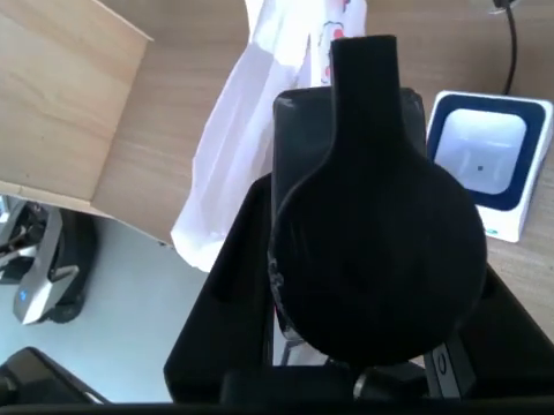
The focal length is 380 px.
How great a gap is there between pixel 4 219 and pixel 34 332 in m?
0.83

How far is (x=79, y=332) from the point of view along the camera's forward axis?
6.028 ft

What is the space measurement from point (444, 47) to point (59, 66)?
22.67 inches

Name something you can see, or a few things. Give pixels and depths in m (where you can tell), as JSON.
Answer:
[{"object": "scanner", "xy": [486, 161], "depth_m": 0.300}, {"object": "dark box", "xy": [300, 127]}]

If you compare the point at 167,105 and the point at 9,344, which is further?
the point at 9,344

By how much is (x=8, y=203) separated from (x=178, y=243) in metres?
2.53

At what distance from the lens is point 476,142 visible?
306mm

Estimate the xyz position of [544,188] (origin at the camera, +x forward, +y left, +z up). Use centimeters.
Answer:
(32.3, -24.1, 1.7)

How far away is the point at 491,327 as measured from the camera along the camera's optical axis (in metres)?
0.07

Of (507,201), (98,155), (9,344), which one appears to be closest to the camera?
(507,201)

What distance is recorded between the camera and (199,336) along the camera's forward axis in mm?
75

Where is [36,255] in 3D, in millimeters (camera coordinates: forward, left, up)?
(1818, 1111, -222)

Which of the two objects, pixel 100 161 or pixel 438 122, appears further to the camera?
pixel 100 161

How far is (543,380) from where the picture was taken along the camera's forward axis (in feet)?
0.21

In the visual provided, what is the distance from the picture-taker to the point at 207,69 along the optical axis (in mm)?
616

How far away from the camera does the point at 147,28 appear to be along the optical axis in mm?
689

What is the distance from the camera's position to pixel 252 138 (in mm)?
465

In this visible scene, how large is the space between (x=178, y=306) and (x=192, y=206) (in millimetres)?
1231
